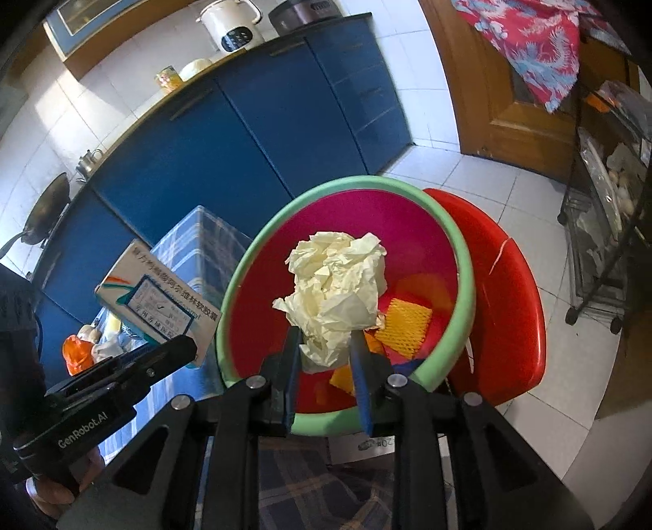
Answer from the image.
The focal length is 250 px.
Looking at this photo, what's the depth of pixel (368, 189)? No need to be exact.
0.25 meters
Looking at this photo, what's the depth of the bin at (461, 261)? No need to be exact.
0.16 meters
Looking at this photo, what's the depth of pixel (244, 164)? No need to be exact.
0.72 meters
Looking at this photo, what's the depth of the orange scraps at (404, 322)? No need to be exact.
0.38 meters
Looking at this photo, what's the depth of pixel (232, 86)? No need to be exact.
0.57 meters
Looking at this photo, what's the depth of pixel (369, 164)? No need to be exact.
1.06 meters
